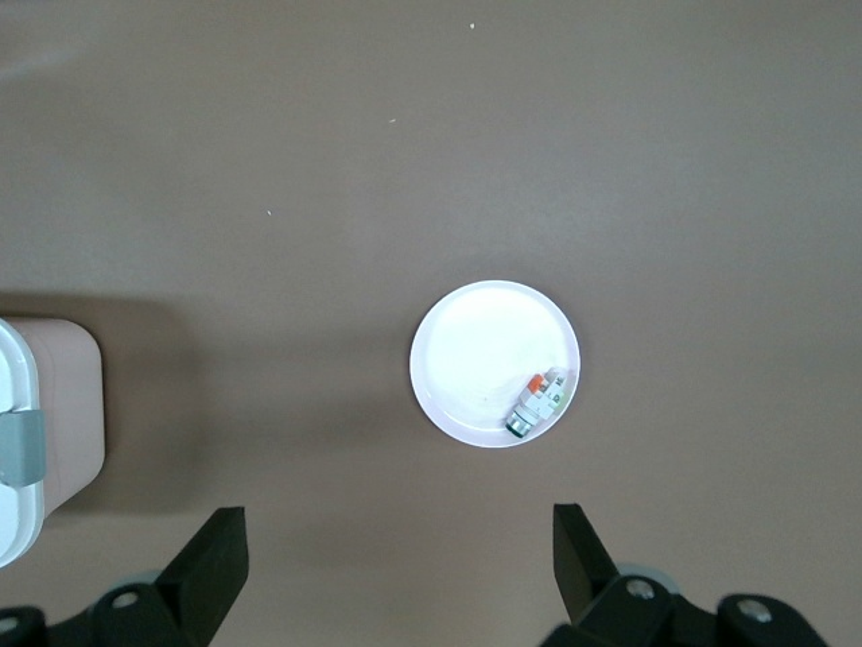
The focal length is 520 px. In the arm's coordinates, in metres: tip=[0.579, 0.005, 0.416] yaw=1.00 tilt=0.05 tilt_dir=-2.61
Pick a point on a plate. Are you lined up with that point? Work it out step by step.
Plate: pixel (470, 364)
Going straight down, the gripper lands at: (437, 344)
Offset right in the picture ≈ 0.036 m
Offset up in the picture ≈ -0.023 m
Picture right, in the arm's axes = (cos(yaw), sin(yaw)) = (cos(1.00), sin(1.00)) = (0.540, 0.841)
Picture up, in the arm's axes = (-sin(yaw), cos(yaw)) = (-0.841, 0.540)
Move = offset right · picture right + offset up · picture up = 0.036 · (0.540, 0.841) + (-0.023) · (-0.841, 0.540) = (0.039, 0.018) m
Goal = tip + move = (0.579, 0.005) + (0.039, 0.018) = (0.618, 0.023) m
Distance to move = √(0.039² + 0.018²) = 0.043 m
Lined up (within 0.02 m)? 0.043 ≥ 0.02, so no
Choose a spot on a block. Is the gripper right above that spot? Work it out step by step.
Block: pixel (535, 403)
Going straight down, the gripper lands at: (437, 344)
Offset right in the picture ≈ 0.103 m
Offset up in the picture ≈ -0.060 m
Picture right, in the arm's axes = (cos(yaw), sin(yaw)) = (cos(1.00), sin(1.00)) = (0.540, 0.841)
Picture up, in the arm's axes = (-sin(yaw), cos(yaw)) = (-0.841, 0.540)
Move = offset right · picture right + offset up · picture up = 0.103 · (0.540, 0.841) + (-0.060) · (-0.841, 0.540) = (0.106, 0.054) m
Goal = tip + move = (0.579, 0.005) + (0.106, 0.054) = (0.685, 0.059) m
Distance to move = √(0.106² + 0.054²) = 0.119 m
Lined up (within 0.02 m)? 0.119 ≥ 0.02, so no
